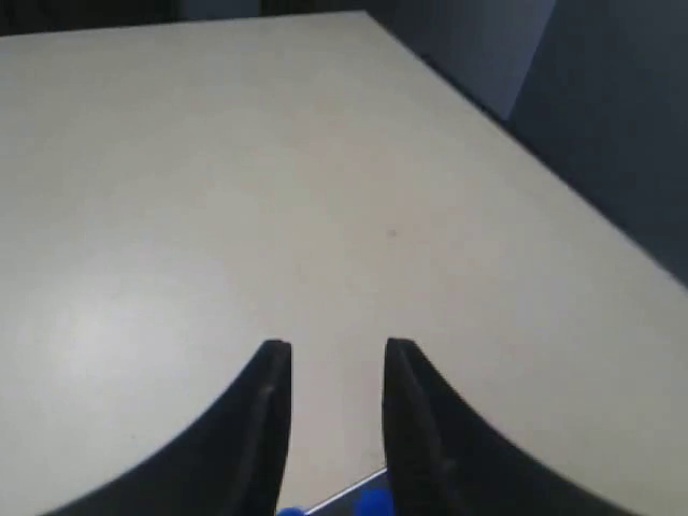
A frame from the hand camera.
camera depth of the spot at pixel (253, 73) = 59 centimetres
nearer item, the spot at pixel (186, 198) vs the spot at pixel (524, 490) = the spot at pixel (524, 490)
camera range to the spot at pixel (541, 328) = 37 centimetres
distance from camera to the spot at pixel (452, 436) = 8 centimetres
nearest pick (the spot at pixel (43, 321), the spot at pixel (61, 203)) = the spot at pixel (43, 321)
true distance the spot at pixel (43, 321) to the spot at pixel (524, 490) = 34 centimetres
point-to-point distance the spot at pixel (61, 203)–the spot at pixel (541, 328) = 36 centimetres
